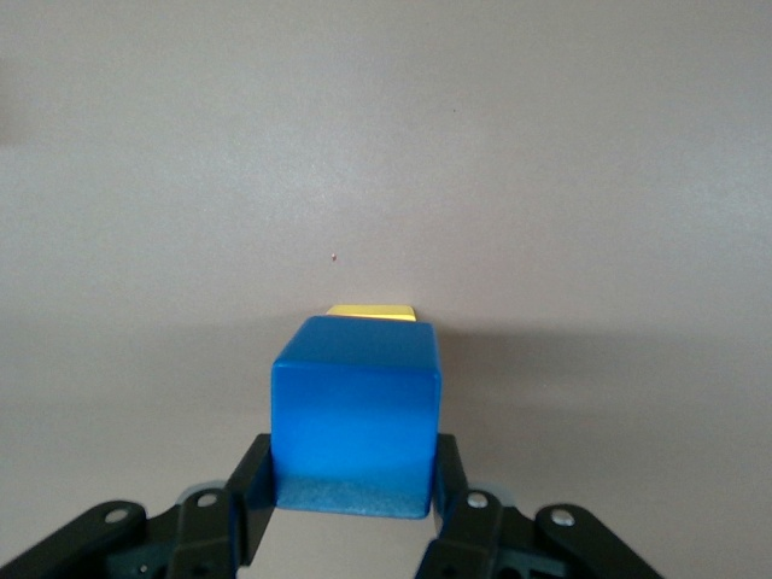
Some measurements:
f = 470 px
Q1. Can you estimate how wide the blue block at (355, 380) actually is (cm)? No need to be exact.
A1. Something like 5 cm.

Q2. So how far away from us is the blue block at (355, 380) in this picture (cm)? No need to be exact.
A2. 14 cm from the camera.

